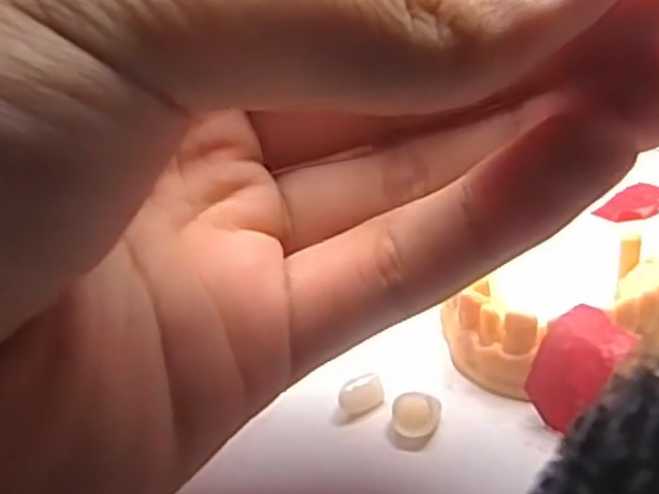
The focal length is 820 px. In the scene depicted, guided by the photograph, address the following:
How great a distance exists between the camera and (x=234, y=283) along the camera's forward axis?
12.1 cm

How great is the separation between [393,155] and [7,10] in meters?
0.072

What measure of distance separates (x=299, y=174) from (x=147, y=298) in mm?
36

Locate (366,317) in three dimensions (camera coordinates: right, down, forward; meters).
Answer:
(0.006, 0.011, 0.126)

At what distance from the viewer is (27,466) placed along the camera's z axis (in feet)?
0.311

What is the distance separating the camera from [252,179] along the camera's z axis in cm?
13.5

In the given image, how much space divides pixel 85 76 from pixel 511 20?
0.159ft

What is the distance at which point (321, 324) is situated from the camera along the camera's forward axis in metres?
0.125

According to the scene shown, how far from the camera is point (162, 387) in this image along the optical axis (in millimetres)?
111

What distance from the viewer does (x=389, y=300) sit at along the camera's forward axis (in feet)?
0.410

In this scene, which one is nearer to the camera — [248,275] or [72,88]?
[72,88]

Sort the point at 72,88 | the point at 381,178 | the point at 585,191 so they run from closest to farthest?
1. the point at 72,88
2. the point at 585,191
3. the point at 381,178

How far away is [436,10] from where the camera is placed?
9.6 cm

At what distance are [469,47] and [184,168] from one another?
5.4 cm

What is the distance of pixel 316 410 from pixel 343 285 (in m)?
0.051

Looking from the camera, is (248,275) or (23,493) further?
(248,275)

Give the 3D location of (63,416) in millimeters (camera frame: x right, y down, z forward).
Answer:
(-32, 20, 99)

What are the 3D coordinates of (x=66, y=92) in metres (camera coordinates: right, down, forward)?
(-0.024, -0.014, 0.078)

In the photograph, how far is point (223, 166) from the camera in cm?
13.3

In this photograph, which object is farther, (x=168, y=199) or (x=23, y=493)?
(x=168, y=199)

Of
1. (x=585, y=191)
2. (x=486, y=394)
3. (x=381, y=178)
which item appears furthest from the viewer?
(x=486, y=394)

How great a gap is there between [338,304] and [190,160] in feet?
0.109

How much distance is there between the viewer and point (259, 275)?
12.4 centimetres
